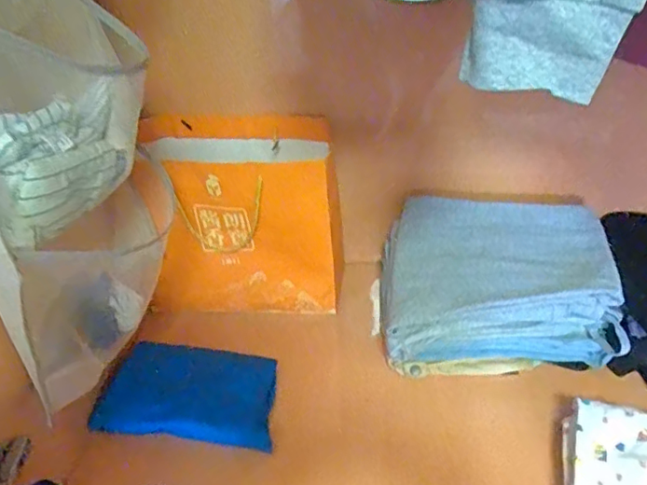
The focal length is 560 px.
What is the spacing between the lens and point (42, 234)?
22.45 inches

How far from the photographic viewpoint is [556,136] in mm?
909

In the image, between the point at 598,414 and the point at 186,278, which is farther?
the point at 186,278

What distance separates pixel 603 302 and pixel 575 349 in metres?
0.08

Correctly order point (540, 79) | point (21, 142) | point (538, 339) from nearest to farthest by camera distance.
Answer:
point (540, 79) → point (21, 142) → point (538, 339)

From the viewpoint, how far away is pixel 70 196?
581mm

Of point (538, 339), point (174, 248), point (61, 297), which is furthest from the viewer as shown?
point (174, 248)

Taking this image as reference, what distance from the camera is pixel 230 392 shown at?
78.8 centimetres

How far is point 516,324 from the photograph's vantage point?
2.533 feet

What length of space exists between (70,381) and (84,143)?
0.27m

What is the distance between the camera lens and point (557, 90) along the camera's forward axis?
0.30 meters

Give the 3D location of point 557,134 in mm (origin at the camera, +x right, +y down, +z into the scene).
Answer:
(381, -175, 908)

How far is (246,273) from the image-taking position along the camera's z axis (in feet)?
2.98

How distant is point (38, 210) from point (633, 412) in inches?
27.96

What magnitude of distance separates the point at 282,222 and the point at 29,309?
356 mm

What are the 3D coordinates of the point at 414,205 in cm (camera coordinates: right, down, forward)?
(15.0, -6.1, 92.3)

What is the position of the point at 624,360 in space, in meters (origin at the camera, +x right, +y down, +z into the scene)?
(0.419, 0.164, 0.777)

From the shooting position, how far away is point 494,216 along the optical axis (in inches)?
35.09

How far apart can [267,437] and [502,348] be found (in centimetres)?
35.4

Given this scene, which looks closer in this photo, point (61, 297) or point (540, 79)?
point (540, 79)

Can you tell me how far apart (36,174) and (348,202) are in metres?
0.57

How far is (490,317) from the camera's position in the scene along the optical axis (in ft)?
2.50

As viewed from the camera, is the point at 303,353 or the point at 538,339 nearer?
the point at 538,339
